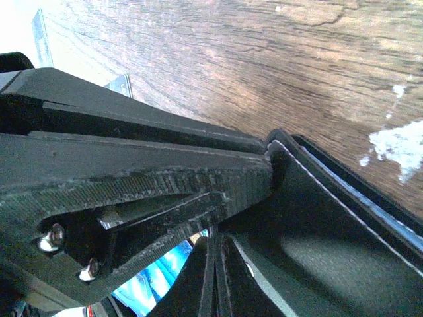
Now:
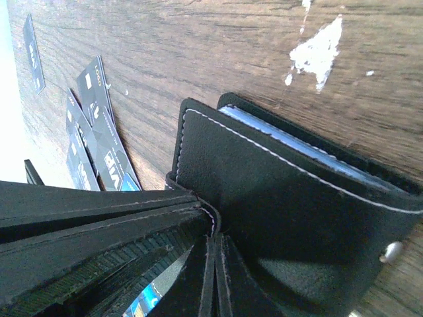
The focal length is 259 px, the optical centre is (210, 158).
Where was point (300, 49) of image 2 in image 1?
[384, 134]
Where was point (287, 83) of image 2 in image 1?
[362, 164]
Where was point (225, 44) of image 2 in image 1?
[288, 104]
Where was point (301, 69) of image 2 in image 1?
[382, 155]
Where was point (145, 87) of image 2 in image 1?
hidden
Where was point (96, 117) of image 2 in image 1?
hidden
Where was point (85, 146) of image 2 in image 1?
hidden
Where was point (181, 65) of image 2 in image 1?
[230, 110]
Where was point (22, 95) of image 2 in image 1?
hidden
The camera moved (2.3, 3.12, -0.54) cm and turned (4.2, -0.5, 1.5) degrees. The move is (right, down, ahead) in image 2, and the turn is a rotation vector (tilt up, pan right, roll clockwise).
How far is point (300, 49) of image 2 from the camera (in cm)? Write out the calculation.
In image 1: (384, 134)
Lens distortion: small
With the camera's turn undone = (384, 134) rotated by (-4.2, 0.5, -1.5) degrees = (386, 148)
Disparity in y = 148 - 49 = 99 px
Pixels from centre = 148 - 158 = -10 px
Depth = (focal length * move down - pixels from centre * move ahead) / disparity = (259 * 3.12 - (-10) * (-0.54)) / 99 = (808.08 - 5.4) / 99 = 802.68 / 99 = 8.1 cm
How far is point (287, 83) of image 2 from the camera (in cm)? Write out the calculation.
In image 1: (362, 164)
Lens distortion: small
With the camera's turn undone = (362, 164) rotated by (-4.2, 0.5, -1.5) degrees = (366, 179)
Disparity in y = 179 - 83 = 96 px
Pixels from centre = 179 - 158 = 21 px
Depth = (focal length * move down - pixels from centre * move ahead) / disparity = (259 * 3.12 - 21 * (-0.54)) / 96 = (808.08 - (-11.34)) / 96 = 819.42 / 96 = 8.5 cm
